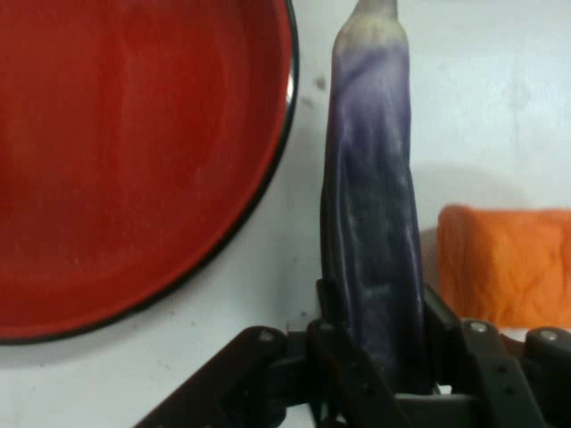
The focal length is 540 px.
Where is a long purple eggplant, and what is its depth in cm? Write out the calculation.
Location: (369, 196)
Opposite edges: (321, 201), (414, 195)
Span in pixels = sqrt((414 - 321)^2 + (201 - 195)^2) = 93 px
Actual span ≈ 2.9 cm
Depth = focal length * actual span / span in pixels = 540 * 2.9 / 93 = 16.8 cm
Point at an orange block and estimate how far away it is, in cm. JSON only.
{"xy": [503, 263], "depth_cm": 19.4}
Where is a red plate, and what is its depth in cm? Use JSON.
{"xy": [124, 160], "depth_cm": 26.4}
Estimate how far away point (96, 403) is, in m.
0.252
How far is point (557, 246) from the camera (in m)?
0.193
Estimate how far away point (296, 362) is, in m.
0.132
